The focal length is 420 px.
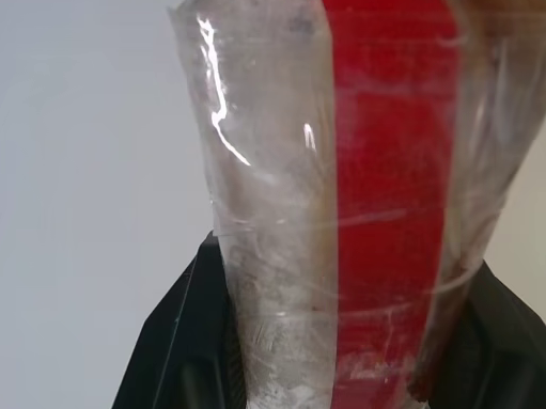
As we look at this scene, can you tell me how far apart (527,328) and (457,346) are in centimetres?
1.0

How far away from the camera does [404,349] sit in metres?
0.06

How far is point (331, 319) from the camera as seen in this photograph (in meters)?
0.06

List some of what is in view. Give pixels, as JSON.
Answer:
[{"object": "red label strip", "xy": [386, 203]}]

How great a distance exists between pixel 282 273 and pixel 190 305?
0.01 m

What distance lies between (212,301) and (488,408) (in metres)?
0.04

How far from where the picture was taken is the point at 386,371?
0.216 feet

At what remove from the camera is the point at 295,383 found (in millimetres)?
69

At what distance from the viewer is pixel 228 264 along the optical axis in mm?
68

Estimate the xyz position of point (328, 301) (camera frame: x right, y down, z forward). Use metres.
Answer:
(0.008, 0.014, 0.061)

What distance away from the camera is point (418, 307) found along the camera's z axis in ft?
0.20

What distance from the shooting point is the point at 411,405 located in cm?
7.1

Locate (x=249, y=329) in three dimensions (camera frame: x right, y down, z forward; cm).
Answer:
(-0.3, 2.0, 6.8)

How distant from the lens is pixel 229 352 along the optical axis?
0.07 m

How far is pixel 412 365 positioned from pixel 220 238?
0.119 ft
